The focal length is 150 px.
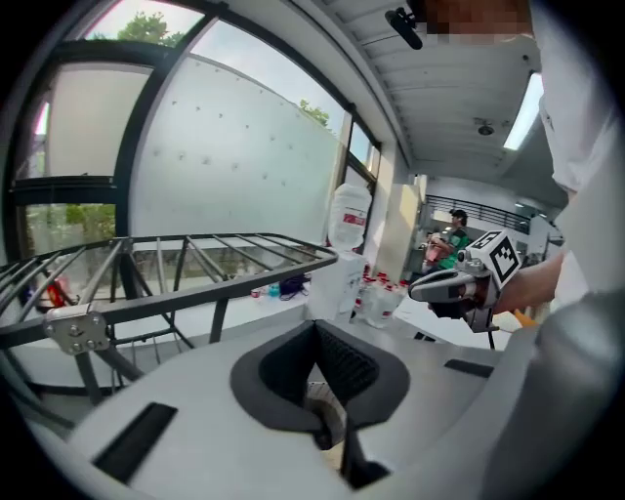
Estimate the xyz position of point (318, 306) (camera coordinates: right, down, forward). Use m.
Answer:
(0.048, 0.421, 1.070)

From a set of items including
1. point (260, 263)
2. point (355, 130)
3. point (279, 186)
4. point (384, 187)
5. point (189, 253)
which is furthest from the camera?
point (384, 187)

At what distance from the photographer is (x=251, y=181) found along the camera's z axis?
93.5 centimetres

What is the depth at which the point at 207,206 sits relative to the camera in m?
0.781

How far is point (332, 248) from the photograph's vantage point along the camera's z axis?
105.7cm

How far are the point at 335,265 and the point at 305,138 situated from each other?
1.128m

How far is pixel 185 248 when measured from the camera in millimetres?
448

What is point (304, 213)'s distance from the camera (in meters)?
1.369

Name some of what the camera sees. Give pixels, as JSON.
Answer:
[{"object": "rack", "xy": [196, 251]}]

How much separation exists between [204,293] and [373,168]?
259.5 cm

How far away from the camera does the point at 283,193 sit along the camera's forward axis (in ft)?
3.788

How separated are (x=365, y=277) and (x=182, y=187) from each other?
6.133 ft

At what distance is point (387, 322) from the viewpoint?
1.500m

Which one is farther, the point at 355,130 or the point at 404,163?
the point at 404,163

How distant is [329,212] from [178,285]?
57.85 inches

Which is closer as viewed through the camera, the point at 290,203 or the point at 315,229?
the point at 290,203

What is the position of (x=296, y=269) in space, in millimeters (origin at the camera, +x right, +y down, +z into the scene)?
(-36, 42, 328)

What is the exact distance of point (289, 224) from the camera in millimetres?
1280
